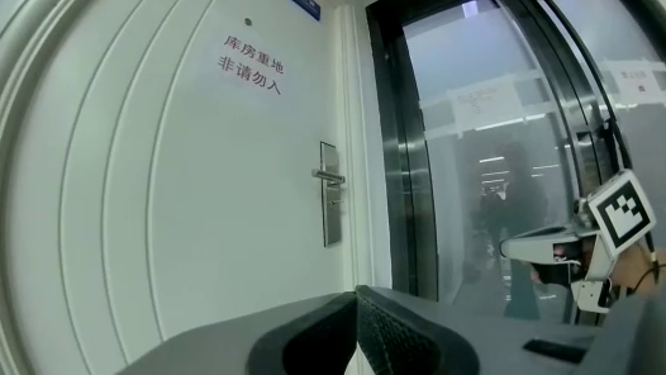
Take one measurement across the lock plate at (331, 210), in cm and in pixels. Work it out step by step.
True span ≈ 34.0 cm
Edge pixels: (323, 142), (339, 242)
Apparent span = √((339 - 323)² + (242 - 142)²) = 101 px
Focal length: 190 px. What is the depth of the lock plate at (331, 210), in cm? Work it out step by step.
Distance from the camera = focal length · true span / apparent span = 190 · 34.0 / 101 = 64.0 cm
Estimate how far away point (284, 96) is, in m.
0.505
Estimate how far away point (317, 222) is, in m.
0.560
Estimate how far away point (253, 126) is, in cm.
42.4
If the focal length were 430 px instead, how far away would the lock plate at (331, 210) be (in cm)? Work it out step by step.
Distance from the camera = focal length · true span / apparent span = 430 · 34.0 / 101 = 144.8 cm
